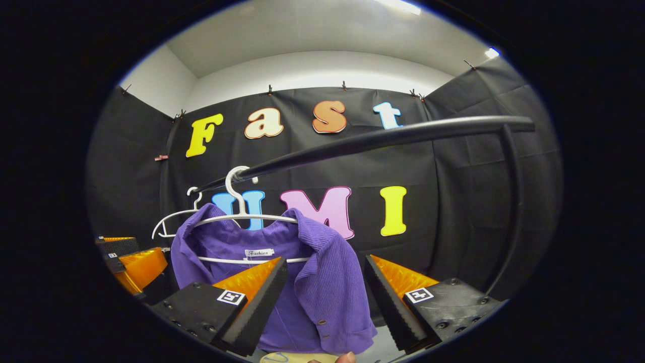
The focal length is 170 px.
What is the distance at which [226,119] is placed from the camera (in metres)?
0.799

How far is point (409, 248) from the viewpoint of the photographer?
77.9cm

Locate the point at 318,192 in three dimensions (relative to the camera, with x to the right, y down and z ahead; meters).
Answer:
(-0.027, 0.038, 0.781)

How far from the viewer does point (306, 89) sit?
88.7 cm

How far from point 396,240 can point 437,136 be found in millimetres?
837

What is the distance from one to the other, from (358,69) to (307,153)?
145.7 centimetres

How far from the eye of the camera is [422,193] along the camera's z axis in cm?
82.5

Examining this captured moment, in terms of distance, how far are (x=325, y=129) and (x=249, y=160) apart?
1.479ft

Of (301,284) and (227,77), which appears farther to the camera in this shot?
(227,77)

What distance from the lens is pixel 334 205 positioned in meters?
0.767

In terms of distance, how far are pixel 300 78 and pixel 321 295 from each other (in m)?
1.377

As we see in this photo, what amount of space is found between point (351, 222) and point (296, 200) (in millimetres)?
298

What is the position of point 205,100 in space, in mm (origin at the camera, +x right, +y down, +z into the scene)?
(-869, -713, 787)

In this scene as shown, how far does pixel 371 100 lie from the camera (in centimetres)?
89.6

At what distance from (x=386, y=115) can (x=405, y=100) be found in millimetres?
318

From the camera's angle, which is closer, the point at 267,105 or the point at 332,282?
the point at 332,282

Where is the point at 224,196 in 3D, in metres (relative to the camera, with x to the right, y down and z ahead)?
(-0.516, 0.065, 0.732)

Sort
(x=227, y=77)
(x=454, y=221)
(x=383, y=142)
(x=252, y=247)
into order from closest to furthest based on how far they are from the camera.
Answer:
(x=383, y=142), (x=252, y=247), (x=454, y=221), (x=227, y=77)

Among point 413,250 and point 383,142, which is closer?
point 383,142

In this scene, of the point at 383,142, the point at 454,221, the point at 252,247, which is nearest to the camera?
the point at 383,142

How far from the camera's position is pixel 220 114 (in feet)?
2.598

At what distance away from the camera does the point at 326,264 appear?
0.781 feet

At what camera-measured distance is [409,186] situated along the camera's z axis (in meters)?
0.823
